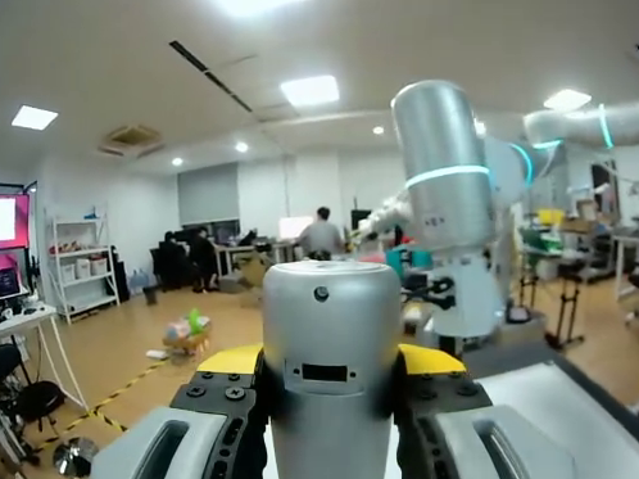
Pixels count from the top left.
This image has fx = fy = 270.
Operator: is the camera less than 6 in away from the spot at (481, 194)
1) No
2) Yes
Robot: 1)
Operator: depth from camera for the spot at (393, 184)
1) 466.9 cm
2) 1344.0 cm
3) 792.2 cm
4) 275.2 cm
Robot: 1)
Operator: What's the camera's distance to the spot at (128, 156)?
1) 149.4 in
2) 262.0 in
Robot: 1)
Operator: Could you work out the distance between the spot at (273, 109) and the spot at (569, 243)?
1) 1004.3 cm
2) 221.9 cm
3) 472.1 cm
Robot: 3)
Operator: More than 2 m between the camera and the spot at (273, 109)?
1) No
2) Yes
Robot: 2)
